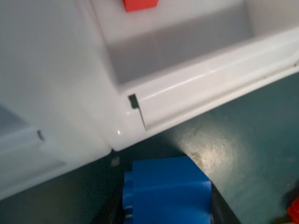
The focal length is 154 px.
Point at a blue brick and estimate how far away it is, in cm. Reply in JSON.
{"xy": [168, 187], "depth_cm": 7.1}
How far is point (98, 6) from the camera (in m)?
0.089
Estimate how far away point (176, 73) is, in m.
0.060
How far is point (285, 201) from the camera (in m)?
0.129
